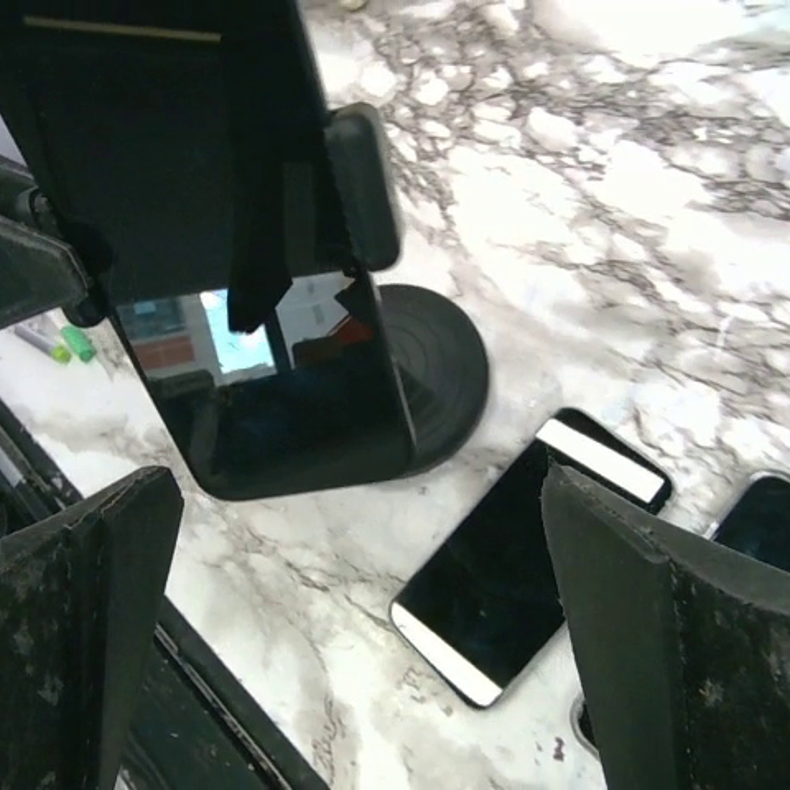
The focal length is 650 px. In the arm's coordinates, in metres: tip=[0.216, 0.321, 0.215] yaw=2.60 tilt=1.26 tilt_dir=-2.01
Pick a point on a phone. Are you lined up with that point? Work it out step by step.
Phone: at (478, 609)
Spot straight below the gripper: (501, 571)
Gap right in the image ≈ -0.014 m
Gap up in the image ≈ -0.018 m
Image right, in the arm's axes = (cos(yaw), sin(yaw)) = (cos(2.60), sin(2.60)) = (-0.857, 0.516)
Image up, in the arm's axes = (-sin(yaw), cos(yaw)) = (-0.516, -0.857)
Move = gap right × image right + gap up × image up = -0.014 × (-0.857, 0.516) + (-0.018) × (-0.516, -0.857) = (0.021, 0.008) m
Goal = tip + move = (0.216, 0.321) + (0.021, 0.008) = (0.237, 0.329) m
Length of the move = √(0.021² + 0.008²) = 0.022 m
Lined up (within 0.02 m)? 0.022 ≥ 0.02, so no
